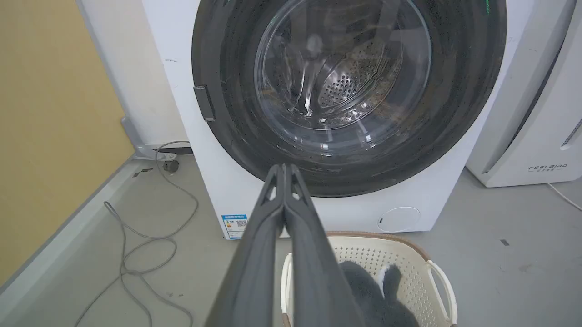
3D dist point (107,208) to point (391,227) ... 1028 millimetres.
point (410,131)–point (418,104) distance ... 51 millimetres.
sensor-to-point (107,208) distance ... 853 millimetres.
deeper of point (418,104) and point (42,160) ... Point (42,160).
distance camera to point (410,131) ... 417 millimetres.
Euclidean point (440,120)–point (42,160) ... 1063 millimetres.
